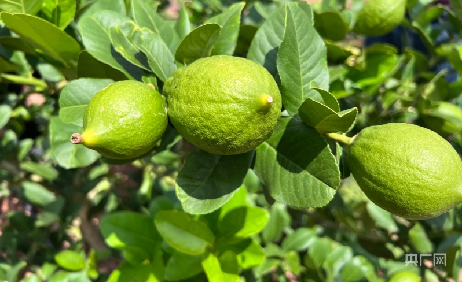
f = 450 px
Q: gripper aperture needed for the green lemon at (223,104) (centimetres)?
A: 5.7
Q: Depth to the green lemon at (223,104), please. Give it in centimetres.
A: 25.6
Q: Checking: how far is the green leaf at (300,59) from the green lemon at (223,104) (centimetres)?
A: 8.0
Q: What's the depth of the green leaf at (300,59) in this frame (centimetres)?
A: 30.7
